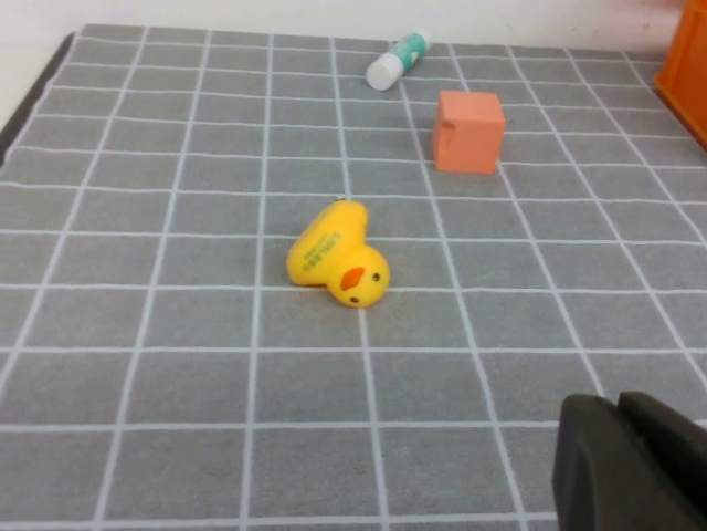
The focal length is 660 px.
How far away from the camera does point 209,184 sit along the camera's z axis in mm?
386

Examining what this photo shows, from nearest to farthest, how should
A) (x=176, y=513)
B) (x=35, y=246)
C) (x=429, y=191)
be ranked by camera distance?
(x=176, y=513) → (x=35, y=246) → (x=429, y=191)

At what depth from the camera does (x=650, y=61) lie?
567 millimetres

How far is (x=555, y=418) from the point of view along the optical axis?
27.6cm

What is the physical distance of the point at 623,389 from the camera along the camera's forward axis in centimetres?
29.0

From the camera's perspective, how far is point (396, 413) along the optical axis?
0.272 m

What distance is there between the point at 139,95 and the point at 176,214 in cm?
14.2

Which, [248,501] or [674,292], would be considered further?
[674,292]

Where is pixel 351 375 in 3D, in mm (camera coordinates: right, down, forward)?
(1, 43, 286)

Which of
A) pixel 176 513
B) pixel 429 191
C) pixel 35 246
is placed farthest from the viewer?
pixel 429 191

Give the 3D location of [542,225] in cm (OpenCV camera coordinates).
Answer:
(10.9, -2.9, 37.9)

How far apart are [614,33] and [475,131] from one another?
26.2 centimetres

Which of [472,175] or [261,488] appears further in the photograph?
[472,175]

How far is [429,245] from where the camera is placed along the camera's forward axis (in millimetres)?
358

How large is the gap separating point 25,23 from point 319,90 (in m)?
0.257

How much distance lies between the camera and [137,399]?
26.9cm

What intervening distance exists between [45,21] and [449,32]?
0.330m

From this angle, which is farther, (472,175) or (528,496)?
(472,175)

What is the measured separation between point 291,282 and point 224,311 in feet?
0.121

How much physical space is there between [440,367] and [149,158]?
0.223 meters

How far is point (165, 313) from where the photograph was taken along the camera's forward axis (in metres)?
0.306

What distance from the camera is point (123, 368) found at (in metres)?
0.280

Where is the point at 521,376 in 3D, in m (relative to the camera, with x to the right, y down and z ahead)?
(0.075, 0.044, 0.292)
